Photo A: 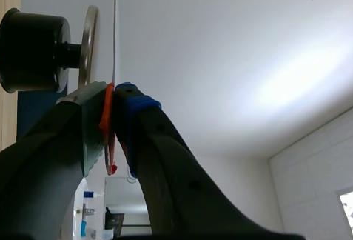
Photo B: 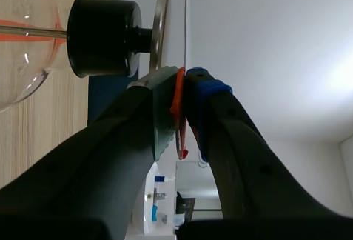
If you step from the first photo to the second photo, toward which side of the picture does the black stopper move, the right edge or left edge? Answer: Right edge
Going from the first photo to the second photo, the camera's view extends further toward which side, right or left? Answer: Left
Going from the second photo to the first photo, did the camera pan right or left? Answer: Right
